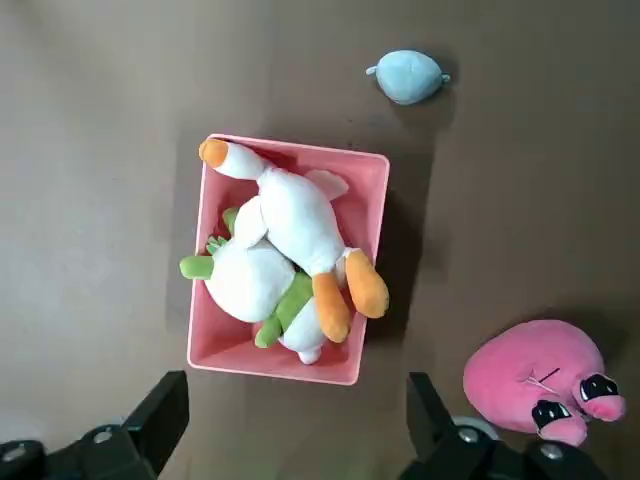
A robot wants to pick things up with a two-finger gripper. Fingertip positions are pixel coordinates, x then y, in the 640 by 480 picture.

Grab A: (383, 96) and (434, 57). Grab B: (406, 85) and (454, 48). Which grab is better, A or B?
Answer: A

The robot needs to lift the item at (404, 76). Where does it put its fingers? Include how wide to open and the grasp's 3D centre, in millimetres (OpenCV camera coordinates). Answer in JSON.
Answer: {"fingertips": [[386, 102], [426, 51]], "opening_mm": 89, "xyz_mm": [122, -235, 551]}

